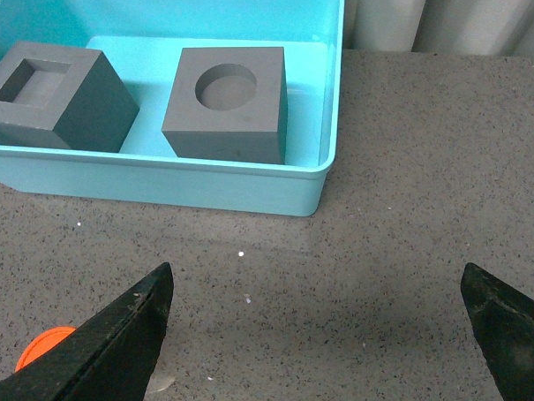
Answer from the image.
In the left-right direction, how far is the box at (140,21) from the fingers (metres)? No need to be exact. Use signs: + is right.
-0.18

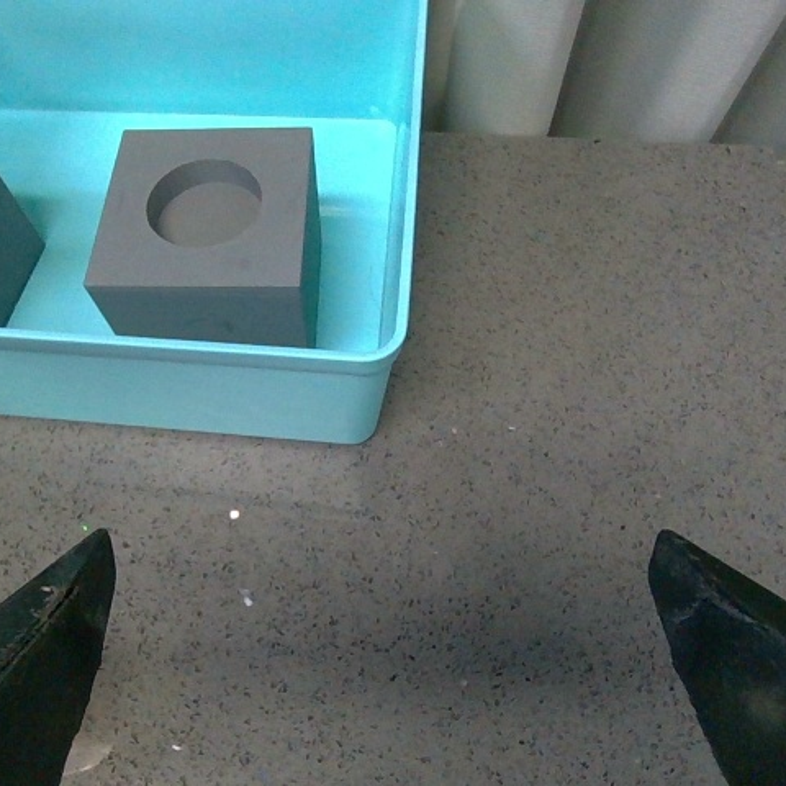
In the left-right direction, how far is the box at (43,81) from the fingers (metres)? No need to be exact. Use signs: + is right.
-0.18

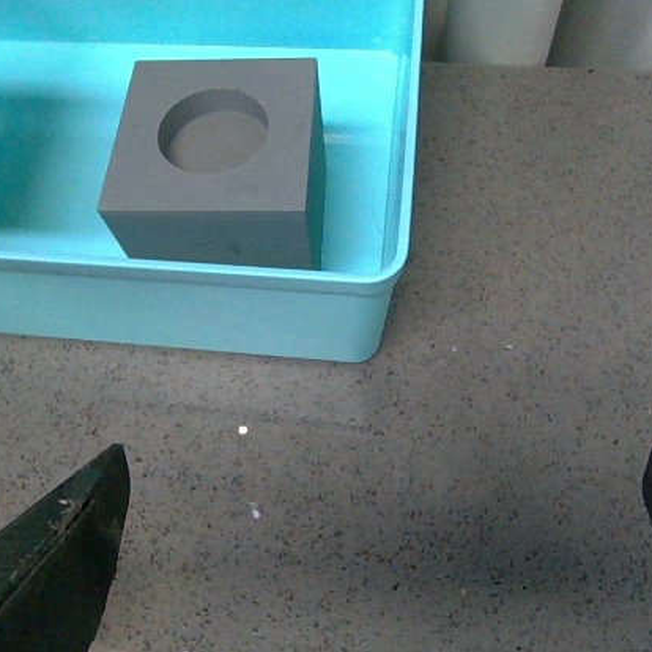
In the left-right direction, how far is the box at (54,37) from the fingers (metres)? No need to be exact. Count right as positive.
-0.19

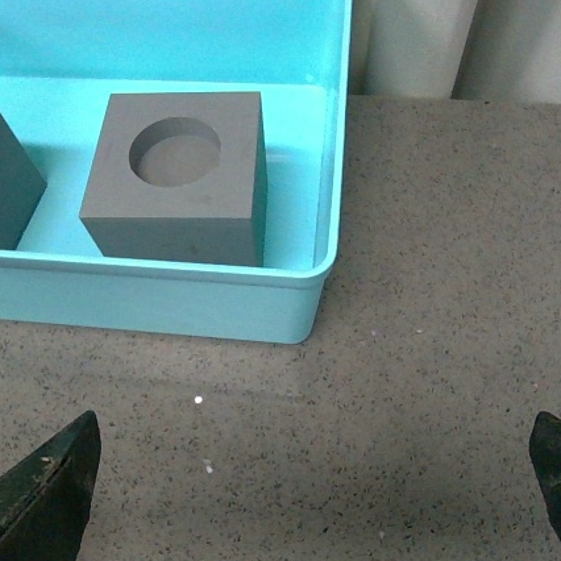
In the left-right direction, how far is the box at (45,52) from the fingers (metres)? No need to be exact. Use signs: + is right.
-0.18

